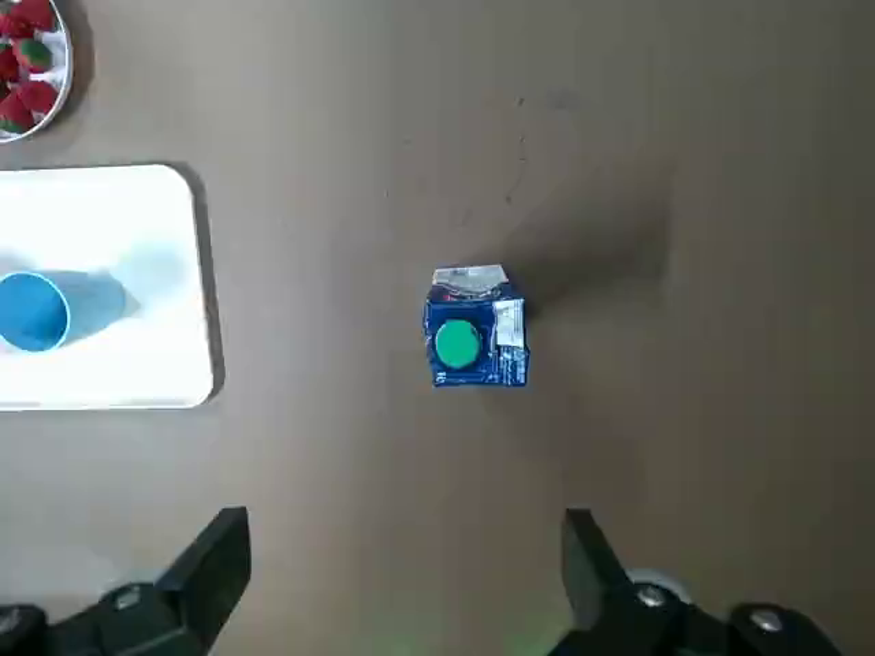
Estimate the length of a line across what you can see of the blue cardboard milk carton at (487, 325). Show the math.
Real size ≈ 7.3 cm
Opposite edges: (424, 325), (524, 325)
Size in the image = 524 − 424 = 100 px
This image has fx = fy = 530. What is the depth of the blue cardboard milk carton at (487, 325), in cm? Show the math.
Distance = focal length × real size / size in the image = 530 × 7.3 / 100 = 38.7 cm
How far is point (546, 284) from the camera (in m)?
0.567
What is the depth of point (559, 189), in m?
0.548
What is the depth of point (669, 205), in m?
0.546
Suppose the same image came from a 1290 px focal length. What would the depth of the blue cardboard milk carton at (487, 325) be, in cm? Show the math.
Distance = focal length × real size / size in the image = 1290 × 7.3 / 100 = 94.2 cm
